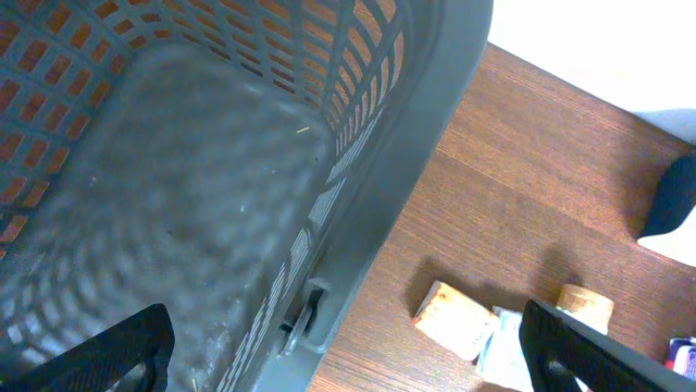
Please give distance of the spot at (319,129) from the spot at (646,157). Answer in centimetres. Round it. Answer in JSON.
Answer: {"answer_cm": 40}
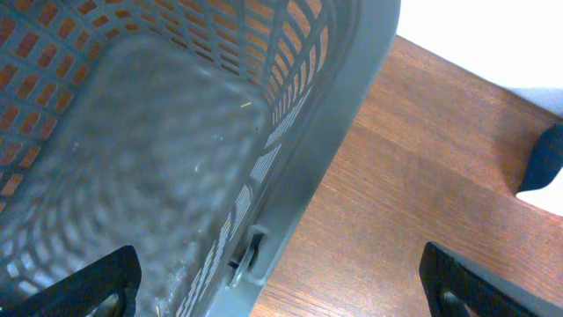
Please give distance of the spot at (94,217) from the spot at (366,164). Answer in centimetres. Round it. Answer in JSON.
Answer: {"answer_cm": 37}
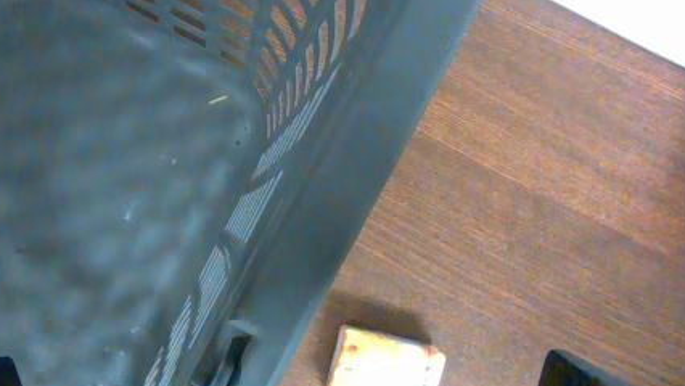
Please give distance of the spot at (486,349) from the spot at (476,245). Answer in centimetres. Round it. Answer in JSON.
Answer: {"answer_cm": 8}
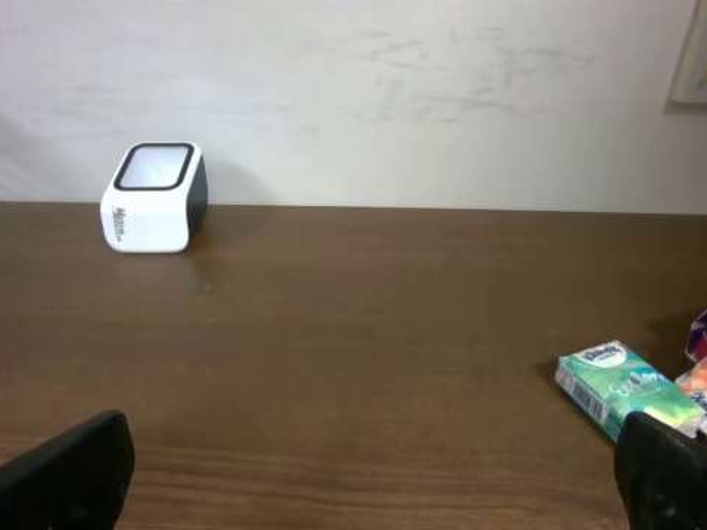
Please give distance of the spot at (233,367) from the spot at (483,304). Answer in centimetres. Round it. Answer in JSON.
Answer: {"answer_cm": 23}
